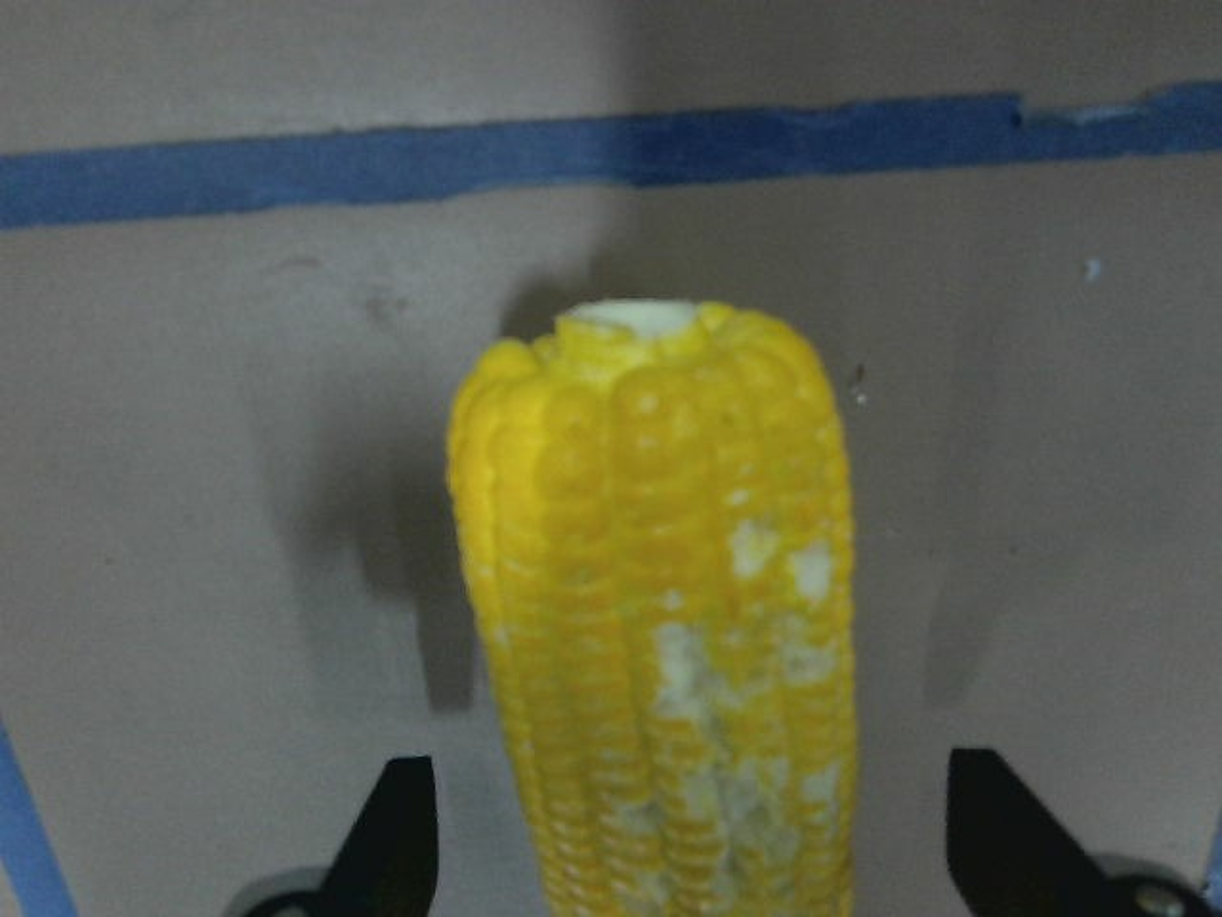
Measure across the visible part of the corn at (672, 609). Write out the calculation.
Physical size ≈ 4.6 cm
Edge pixels: (477, 611), (849, 608)
Apparent size = √((849 - 477)² + (611 - 608)²) = 372 px
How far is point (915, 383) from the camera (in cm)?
13.8
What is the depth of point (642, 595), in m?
0.10
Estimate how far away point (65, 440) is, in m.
0.13
